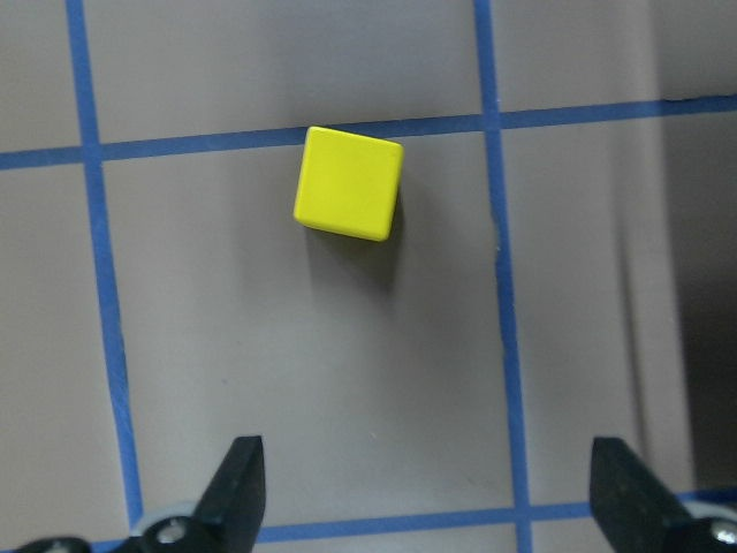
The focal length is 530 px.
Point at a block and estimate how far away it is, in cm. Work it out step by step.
Pixel: (349, 175)
Edges: (338, 233), (358, 135)
Apparent span = √((358 - 338)² + (233 - 135)²) = 100 px
Real span ≈ 5.0 cm
Depth = focal length × real span / apparent span = 530 × 5.0 / 100 = 26.5 cm
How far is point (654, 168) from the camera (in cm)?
32.2
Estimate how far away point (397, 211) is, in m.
0.32
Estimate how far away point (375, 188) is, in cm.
27.0
